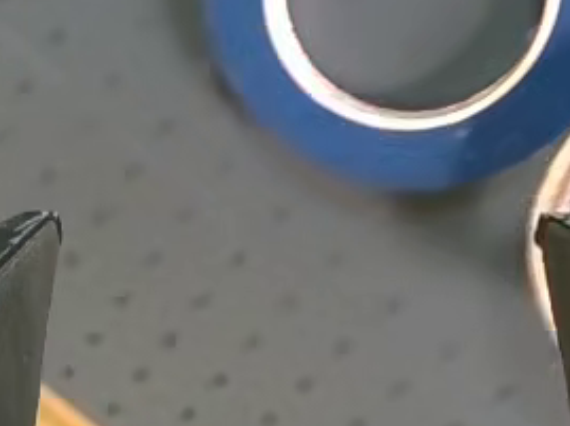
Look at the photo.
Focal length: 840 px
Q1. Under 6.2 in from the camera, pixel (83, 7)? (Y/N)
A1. N

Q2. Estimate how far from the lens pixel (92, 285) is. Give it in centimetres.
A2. 33 cm

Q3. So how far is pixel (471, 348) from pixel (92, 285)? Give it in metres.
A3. 0.14 m

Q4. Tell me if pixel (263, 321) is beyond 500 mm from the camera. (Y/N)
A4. N

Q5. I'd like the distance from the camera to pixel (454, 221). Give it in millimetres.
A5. 274 mm

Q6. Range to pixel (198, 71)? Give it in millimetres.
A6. 278 mm

